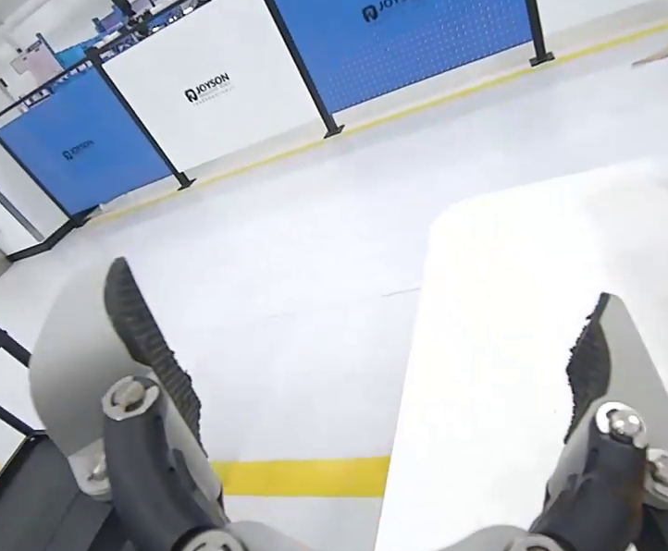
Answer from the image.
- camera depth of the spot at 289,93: 3070 mm
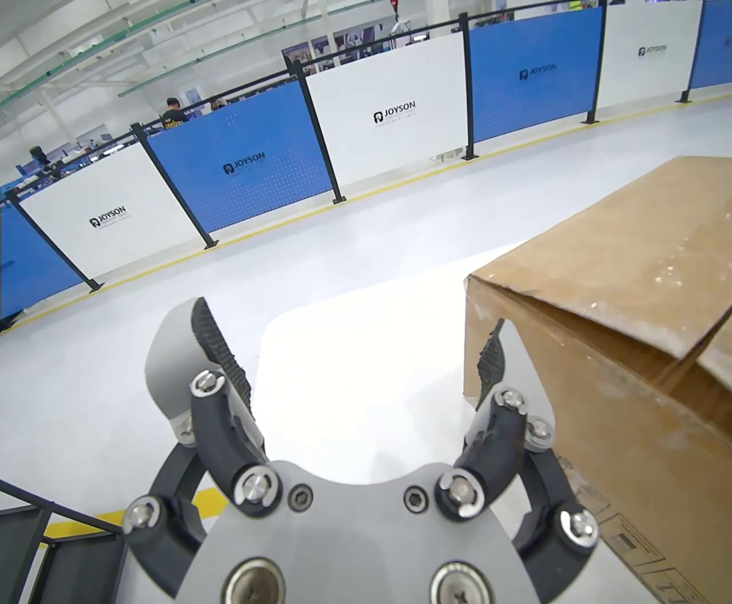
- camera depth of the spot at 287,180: 2630 mm
